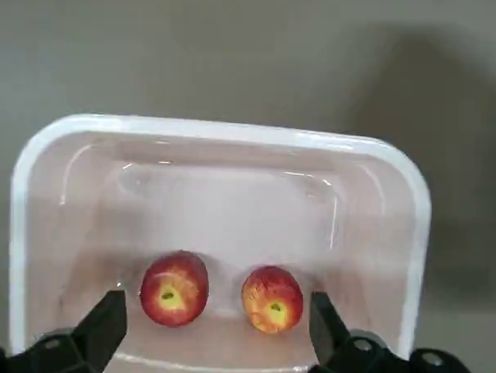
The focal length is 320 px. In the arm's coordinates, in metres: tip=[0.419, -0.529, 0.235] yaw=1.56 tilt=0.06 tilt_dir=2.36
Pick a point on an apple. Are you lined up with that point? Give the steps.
Apple: pixel (174, 287)
Going straight down, the gripper lands at: (224, 220)
Gap right in the picture ≈ -0.051 m
Gap up in the picture ≈ -0.058 m
Picture right, in the arm's axes = (cos(yaw), sin(yaw)) = (cos(1.56), sin(1.56)) = (0.011, 1.000)
Picture up, in the arm's axes = (-sin(yaw), cos(yaw)) = (-1.000, 0.011)
Move = gap right · picture right + gap up · picture up = -0.051 · (0.011, 1.000) + (-0.058) · (-1.000, 0.011) = (0.057, -0.052) m
Goal = tip + move = (0.419, -0.529) + (0.057, -0.052) = (0.476, -0.581) m
Distance to move = √(0.057² + (-0.052)²) = 0.077 m
Lined up (within 0.02 m)? 0.077 ≥ 0.02, so no
